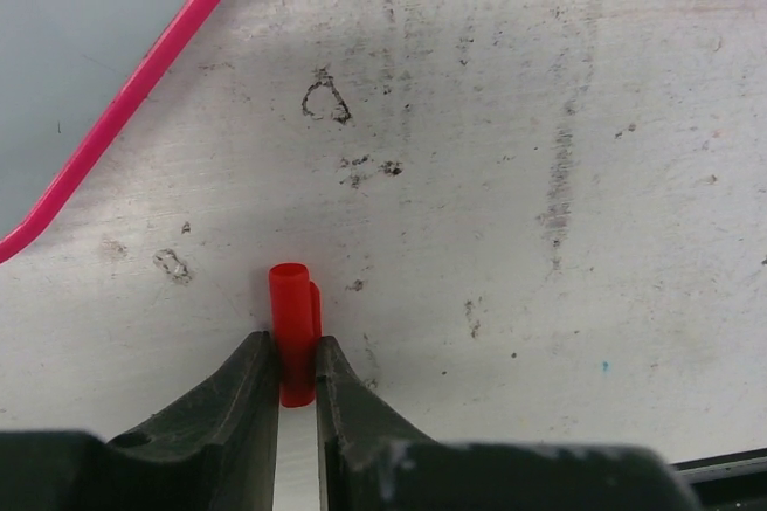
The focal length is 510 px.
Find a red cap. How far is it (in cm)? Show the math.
Location: (291, 323)
Endpoints: (292, 262), (304, 406)
Size in pixels = sqrt((304 - 292)**2 + (406 - 262)**2) = 144 px
Real size ~ 4.3 cm
Distance = focal length * real size / size in pixels = 510 * 4.3 / 144 = 15.2 cm
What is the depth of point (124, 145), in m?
0.12
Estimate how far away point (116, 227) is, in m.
0.13
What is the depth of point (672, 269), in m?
0.16
